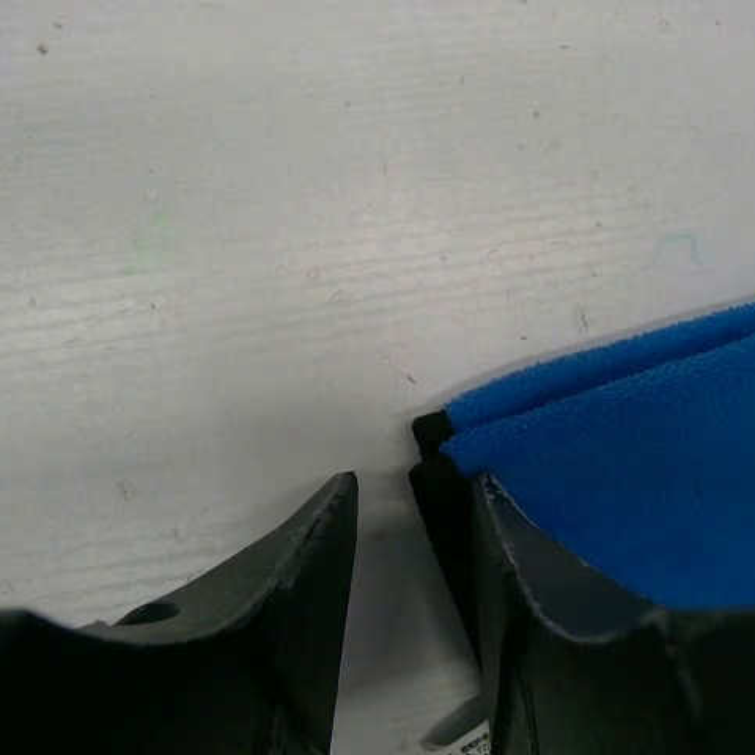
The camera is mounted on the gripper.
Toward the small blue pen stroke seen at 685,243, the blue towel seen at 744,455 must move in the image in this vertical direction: up.
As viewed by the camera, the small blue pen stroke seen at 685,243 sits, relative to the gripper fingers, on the right.
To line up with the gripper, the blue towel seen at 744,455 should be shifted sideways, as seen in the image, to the left.
